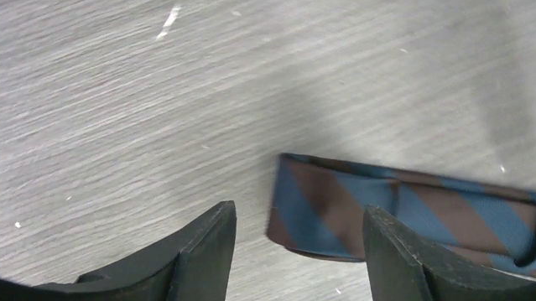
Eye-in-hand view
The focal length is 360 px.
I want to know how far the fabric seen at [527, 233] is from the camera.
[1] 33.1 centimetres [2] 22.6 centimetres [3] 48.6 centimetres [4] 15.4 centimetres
[2]
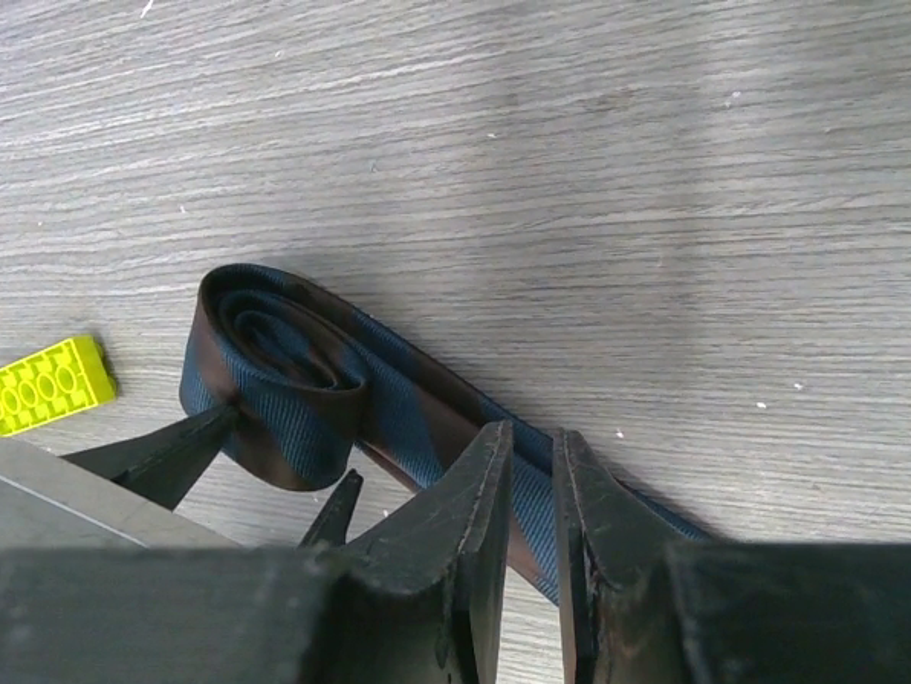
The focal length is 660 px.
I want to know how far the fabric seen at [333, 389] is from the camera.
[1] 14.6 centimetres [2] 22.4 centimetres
[2]
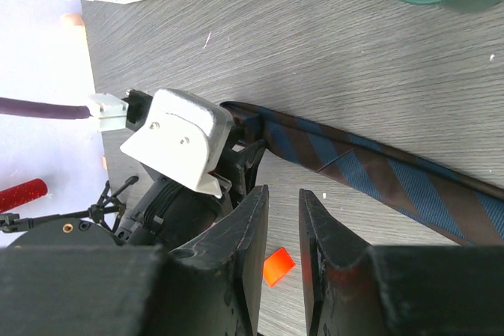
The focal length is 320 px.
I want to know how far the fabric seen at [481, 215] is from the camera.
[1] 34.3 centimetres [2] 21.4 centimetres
[2]
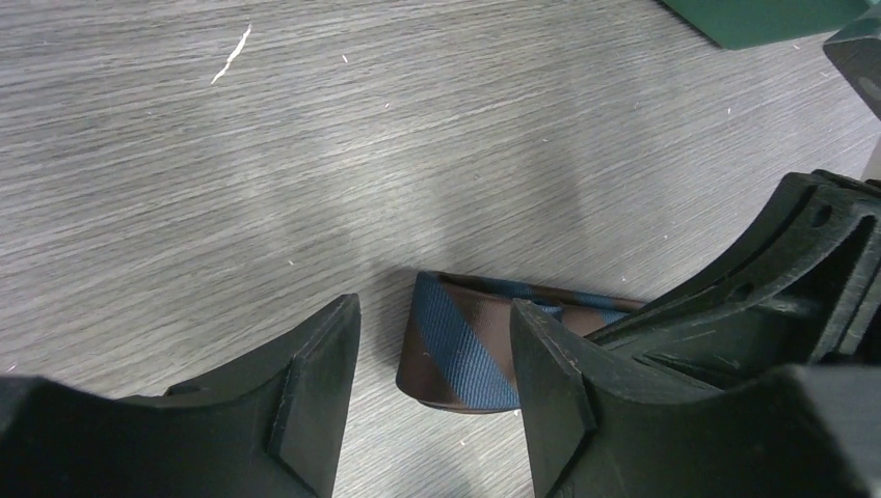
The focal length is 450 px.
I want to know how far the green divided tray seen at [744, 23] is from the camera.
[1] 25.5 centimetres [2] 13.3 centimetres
[1]
